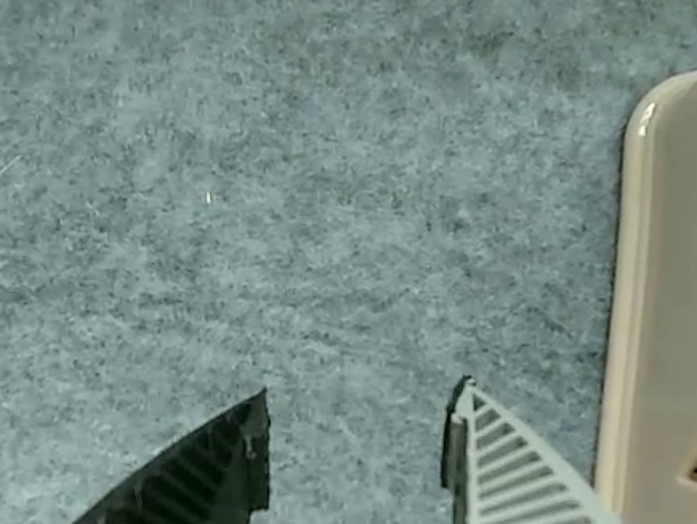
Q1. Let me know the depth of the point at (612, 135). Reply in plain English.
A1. The distance from the camera to the point at (612, 135) is 0.165 meters.

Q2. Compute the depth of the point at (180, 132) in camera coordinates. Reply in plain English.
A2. Looking through the camera, the point at (180, 132) is about 0.157 meters away.

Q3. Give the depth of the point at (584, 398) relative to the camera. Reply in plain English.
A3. From the viewpoint of this photo, the point at (584, 398) is 0.158 meters away.

